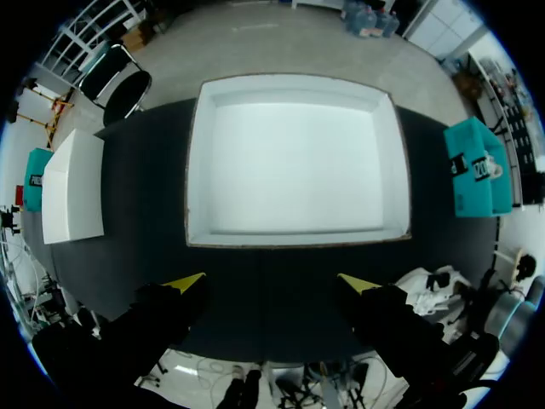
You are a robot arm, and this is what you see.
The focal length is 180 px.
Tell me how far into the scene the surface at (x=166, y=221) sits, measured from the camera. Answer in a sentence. From where the picture was taken, the surface at (x=166, y=221) is about 34.9 cm away.
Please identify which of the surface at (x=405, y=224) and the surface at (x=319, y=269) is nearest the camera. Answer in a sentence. The nearer to the camera, of the surface at (x=405, y=224) and the surface at (x=319, y=269), is the surface at (x=405, y=224).
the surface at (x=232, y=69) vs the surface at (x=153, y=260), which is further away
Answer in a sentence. Looking at the surface at (x=232, y=69) and the surface at (x=153, y=260), the one further back is the surface at (x=232, y=69).
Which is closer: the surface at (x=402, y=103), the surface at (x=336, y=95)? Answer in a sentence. In this photo, of the surface at (x=402, y=103) and the surface at (x=336, y=95), the one closer to the camera is the surface at (x=336, y=95).
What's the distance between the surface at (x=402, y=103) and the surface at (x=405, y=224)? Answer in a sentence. The direct distance between the surface at (x=402, y=103) and the surface at (x=405, y=224) works out to 73.6 cm.
